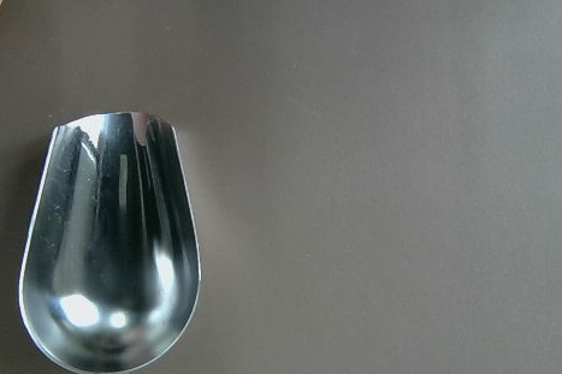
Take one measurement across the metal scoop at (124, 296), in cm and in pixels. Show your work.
Actual span ≈ 9.8 cm
Edge pixels: (20, 275), (193, 311)
Apparent span = √((193 − 20)² + (311 − 275)²) = 177 px
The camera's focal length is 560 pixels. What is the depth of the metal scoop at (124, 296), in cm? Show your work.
Depth = focal length × actual span ÷ apparent span = 560 × 9.8 ÷ 177 = 31.0 cm
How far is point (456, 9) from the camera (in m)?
0.336
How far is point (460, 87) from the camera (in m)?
0.336
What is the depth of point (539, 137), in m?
0.334
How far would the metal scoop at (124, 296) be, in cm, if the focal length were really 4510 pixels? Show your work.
Depth = focal length × actual span ÷ apparent span = 4510 × 9.8 ÷ 177 = 249.7 cm
